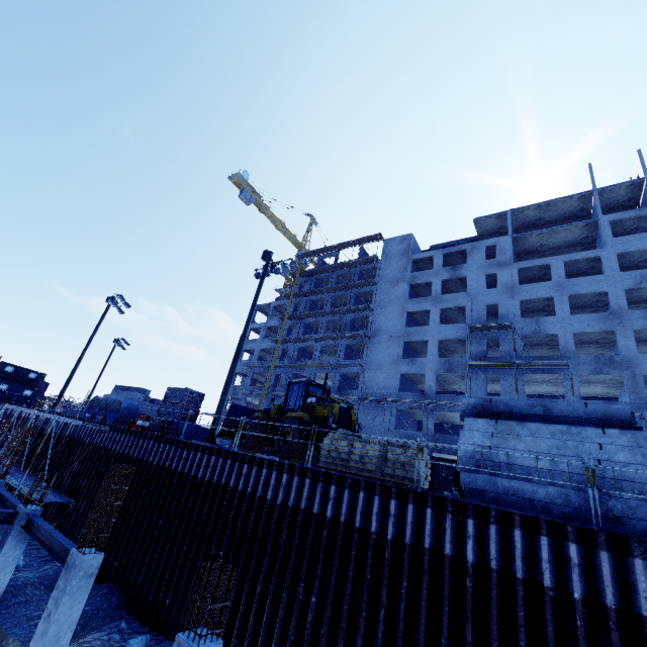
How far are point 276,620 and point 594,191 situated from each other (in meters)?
45.2

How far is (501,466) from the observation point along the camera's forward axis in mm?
8656

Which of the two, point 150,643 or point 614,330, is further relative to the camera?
point 614,330

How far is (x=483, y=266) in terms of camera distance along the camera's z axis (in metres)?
37.2

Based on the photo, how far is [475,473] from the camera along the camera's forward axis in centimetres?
884

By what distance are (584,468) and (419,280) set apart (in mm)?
35182

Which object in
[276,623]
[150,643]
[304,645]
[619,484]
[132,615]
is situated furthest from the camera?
[132,615]

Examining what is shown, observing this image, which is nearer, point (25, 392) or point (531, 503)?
point (531, 503)

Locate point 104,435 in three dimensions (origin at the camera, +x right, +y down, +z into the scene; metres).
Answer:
(-13.13, 6.70, 19.41)

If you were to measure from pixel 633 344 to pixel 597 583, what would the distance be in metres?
28.8

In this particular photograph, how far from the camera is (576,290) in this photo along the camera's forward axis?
30828mm

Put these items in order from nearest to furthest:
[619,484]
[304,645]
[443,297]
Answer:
[619,484] → [304,645] → [443,297]

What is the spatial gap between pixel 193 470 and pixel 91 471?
9036 mm

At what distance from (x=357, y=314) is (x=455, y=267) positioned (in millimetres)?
13632

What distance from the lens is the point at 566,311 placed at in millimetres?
30469

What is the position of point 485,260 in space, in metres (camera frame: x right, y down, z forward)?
(18.78, -7.31, 37.44)

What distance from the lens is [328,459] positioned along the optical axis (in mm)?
11945

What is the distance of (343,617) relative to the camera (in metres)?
8.45

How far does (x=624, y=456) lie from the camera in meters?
7.47

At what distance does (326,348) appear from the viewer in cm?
4734

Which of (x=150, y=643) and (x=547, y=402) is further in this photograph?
(x=150, y=643)

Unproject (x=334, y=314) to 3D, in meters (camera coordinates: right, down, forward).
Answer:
(1.52, -1.23, 46.22)

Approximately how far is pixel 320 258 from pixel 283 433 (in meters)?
42.2
